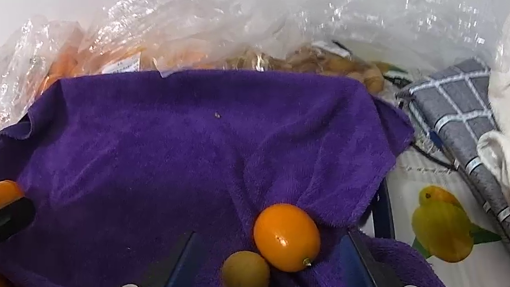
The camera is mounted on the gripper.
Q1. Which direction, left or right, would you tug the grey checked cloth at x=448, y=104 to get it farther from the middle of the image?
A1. right

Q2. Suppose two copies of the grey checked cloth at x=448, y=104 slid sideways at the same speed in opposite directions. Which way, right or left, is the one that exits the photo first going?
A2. right

